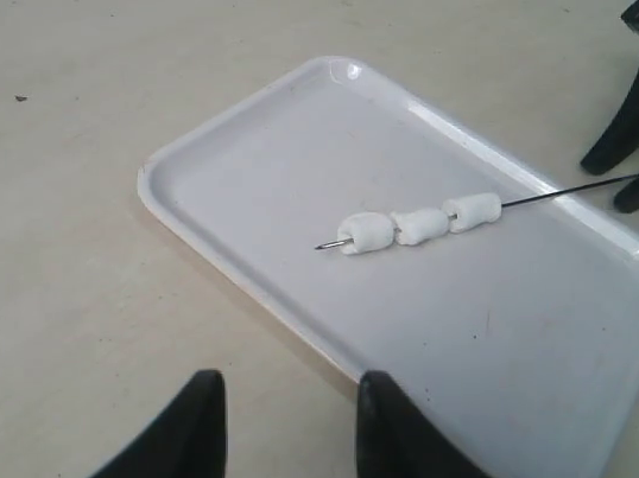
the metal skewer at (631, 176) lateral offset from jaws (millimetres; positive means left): -220
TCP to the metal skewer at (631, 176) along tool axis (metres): 0.27
